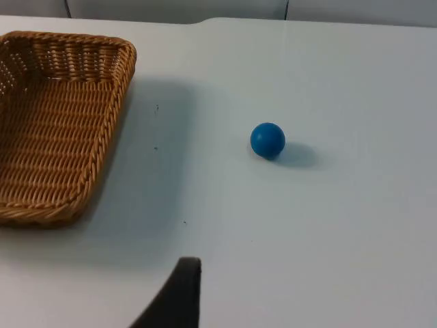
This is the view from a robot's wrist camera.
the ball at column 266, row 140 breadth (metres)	0.043
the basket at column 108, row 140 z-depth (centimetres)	44.4
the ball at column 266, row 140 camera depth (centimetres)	48.2
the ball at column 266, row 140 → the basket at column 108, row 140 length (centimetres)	17.7
